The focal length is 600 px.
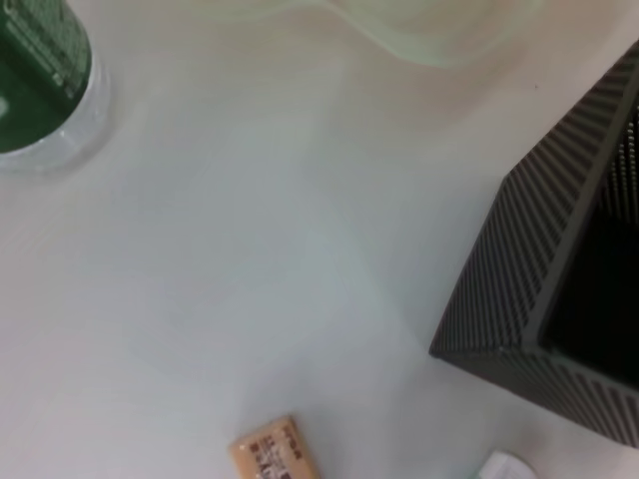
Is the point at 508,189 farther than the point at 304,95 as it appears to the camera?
No

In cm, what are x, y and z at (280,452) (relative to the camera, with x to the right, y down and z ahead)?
(-1.4, 6.5, 18.6)

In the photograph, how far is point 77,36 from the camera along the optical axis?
7.37 inches

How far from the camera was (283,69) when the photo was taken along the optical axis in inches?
8.95

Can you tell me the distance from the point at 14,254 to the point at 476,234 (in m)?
0.16

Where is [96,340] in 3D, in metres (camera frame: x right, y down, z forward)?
(-0.077, 0.034, 0.205)

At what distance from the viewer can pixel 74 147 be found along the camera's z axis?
0.681 feet

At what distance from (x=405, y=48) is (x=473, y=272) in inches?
3.67

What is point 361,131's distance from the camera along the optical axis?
222mm

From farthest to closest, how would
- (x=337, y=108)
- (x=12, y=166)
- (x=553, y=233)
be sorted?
(x=337, y=108) → (x=12, y=166) → (x=553, y=233)

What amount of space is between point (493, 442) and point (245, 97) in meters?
0.15

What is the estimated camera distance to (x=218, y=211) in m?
0.21

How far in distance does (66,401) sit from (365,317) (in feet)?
0.34

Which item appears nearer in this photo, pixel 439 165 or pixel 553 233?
pixel 553 233

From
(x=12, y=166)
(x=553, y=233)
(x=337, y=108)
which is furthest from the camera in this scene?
(x=337, y=108)

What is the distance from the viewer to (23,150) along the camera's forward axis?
0.19m

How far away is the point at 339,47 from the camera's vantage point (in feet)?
0.75

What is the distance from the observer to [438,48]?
0.751 ft

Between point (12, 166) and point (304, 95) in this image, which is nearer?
point (12, 166)

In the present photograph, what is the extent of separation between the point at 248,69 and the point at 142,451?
0.14m

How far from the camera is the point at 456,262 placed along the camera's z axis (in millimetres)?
211

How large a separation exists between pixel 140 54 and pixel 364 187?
9.8 centimetres

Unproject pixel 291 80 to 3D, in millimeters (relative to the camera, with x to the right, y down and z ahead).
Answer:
(-13, -60, 226)
